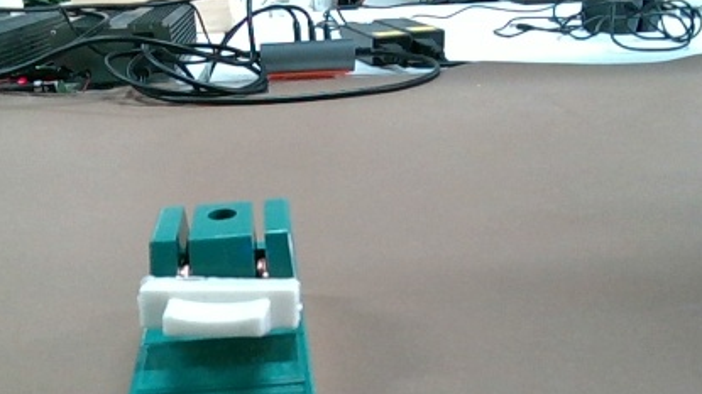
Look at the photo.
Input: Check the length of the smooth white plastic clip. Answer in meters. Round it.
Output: 0.04
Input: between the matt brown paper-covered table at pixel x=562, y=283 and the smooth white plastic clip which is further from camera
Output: matt brown paper-covered table
